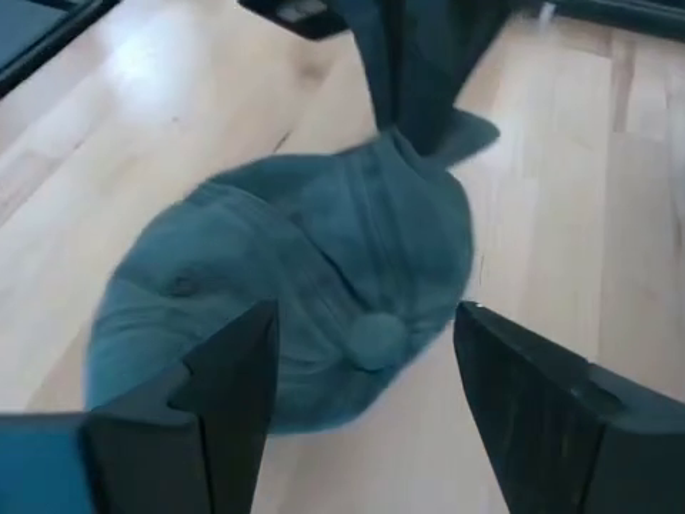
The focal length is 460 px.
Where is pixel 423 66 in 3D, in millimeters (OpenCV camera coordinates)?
(28, -68, 166)

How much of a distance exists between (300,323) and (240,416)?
0.229 ft

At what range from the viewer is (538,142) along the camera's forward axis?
14.71 inches

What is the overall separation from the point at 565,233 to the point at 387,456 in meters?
0.196

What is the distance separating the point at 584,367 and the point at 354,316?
0.084 m

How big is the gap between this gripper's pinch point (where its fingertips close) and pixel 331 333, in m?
0.040

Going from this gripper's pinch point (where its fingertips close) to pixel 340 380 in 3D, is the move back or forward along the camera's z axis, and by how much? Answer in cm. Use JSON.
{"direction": "forward", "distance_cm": 3.7}

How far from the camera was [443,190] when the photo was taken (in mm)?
167

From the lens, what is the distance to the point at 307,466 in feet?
0.746

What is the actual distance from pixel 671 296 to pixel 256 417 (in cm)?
31.0

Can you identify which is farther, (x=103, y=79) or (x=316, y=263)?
(x=103, y=79)

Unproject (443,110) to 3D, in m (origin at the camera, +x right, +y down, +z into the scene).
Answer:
(0.037, -0.054, 0.175)

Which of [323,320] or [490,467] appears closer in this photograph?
[323,320]

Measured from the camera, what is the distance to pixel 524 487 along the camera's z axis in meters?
0.079

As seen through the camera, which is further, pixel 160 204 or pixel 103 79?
pixel 103 79

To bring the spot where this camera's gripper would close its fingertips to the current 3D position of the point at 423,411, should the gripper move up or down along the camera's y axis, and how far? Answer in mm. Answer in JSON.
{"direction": "down", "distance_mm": 64}

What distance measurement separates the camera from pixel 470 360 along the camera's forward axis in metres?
0.097

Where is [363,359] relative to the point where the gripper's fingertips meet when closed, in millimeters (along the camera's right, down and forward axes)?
(2, 14, 39)

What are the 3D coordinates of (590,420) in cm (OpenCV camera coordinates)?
(3.2, 2.1, 6.2)

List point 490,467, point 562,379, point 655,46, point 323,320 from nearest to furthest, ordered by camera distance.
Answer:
1. point 562,379
2. point 323,320
3. point 490,467
4. point 655,46

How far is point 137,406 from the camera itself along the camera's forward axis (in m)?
0.060

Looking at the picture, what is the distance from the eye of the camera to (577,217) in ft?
1.091

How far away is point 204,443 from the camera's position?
0.060m

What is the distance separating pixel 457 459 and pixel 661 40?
46.4 centimetres

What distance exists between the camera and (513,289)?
0.296m

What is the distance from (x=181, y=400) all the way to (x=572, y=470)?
0.181 feet

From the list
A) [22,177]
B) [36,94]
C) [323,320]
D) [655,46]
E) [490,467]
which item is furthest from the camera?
[655,46]
